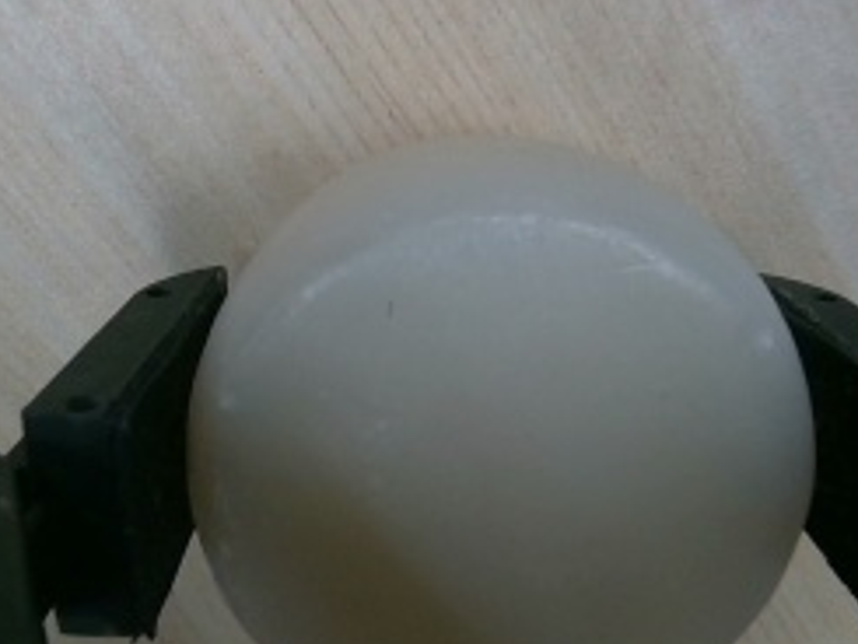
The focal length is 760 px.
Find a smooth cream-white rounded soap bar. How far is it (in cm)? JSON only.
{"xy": [502, 425], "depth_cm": 7.2}
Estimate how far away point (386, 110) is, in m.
0.102
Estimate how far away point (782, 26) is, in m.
0.101
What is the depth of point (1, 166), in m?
0.102
